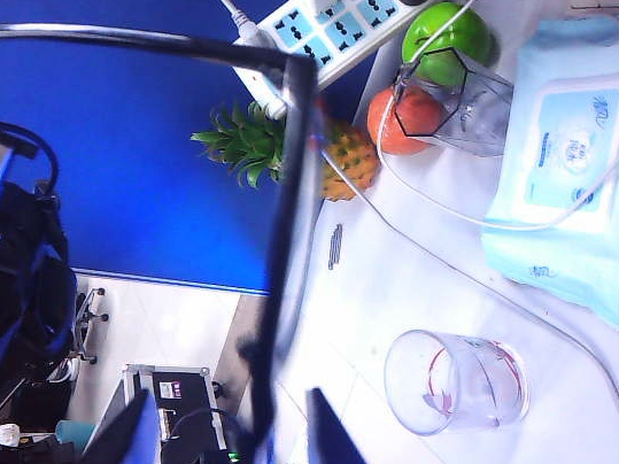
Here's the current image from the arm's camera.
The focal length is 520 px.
| gripper lateral delta to the light-blue tissue pack at (573,108) (cm) | 22.5 to the right |
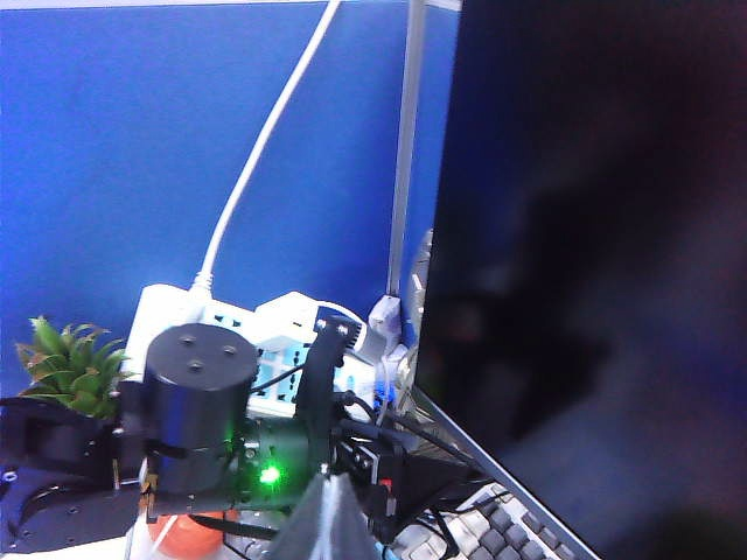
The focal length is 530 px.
| gripper lateral delta to the pineapple at (74,373) (cm) | 24.7 to the left |
